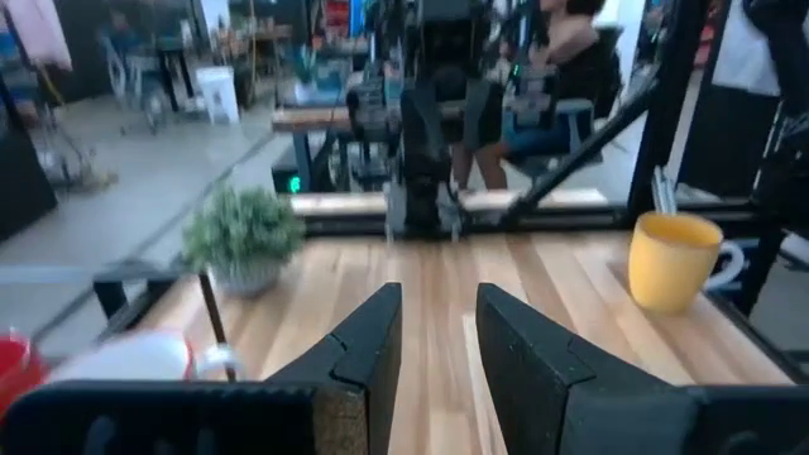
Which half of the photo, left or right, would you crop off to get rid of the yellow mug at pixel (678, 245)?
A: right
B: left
A: right
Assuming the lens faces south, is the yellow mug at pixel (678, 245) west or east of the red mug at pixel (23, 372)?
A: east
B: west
B: west
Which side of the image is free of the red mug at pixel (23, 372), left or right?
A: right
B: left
A: right
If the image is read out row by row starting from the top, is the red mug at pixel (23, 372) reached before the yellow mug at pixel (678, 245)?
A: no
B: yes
A: no
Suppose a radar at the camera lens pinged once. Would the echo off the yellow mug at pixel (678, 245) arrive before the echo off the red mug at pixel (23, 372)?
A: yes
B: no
B: no
